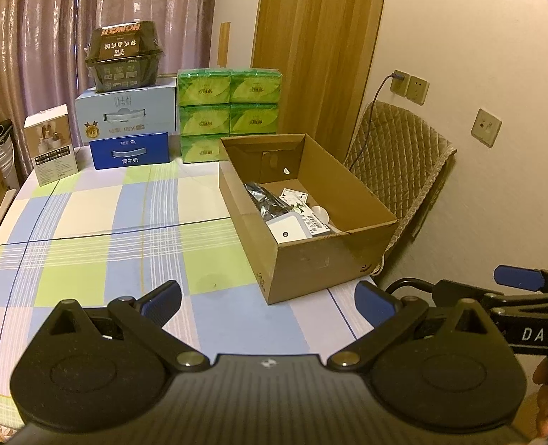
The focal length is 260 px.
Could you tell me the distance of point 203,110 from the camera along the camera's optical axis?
0.592m

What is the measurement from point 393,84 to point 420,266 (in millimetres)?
681

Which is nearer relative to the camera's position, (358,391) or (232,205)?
(358,391)

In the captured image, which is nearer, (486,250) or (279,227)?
(279,227)

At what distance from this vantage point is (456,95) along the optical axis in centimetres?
59.3

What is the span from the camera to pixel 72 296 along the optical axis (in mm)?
325

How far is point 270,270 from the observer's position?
0.343m

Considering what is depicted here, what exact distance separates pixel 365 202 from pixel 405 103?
1.964 feet

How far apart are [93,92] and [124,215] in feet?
1.134

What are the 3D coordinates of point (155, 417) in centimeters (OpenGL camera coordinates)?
(-2.4, -3.9, -3.8)

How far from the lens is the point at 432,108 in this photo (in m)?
0.693

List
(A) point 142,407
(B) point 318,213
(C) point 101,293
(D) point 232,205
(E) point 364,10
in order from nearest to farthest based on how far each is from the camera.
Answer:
1. (A) point 142,407
2. (C) point 101,293
3. (D) point 232,205
4. (B) point 318,213
5. (E) point 364,10

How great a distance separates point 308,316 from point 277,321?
0.049 meters

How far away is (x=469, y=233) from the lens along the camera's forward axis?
656mm

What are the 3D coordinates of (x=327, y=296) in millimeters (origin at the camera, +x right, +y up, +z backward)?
(87, -119, -409)

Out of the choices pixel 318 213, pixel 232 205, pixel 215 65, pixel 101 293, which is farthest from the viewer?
pixel 215 65

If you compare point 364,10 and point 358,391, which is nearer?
point 358,391

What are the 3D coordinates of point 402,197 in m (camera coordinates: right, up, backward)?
(0.424, 0.082, -0.803)

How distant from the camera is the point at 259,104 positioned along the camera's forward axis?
62.3cm

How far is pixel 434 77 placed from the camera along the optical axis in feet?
2.122

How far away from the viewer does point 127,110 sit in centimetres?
53.2

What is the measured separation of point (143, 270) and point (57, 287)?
16.8 cm

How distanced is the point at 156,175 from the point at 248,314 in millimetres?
434
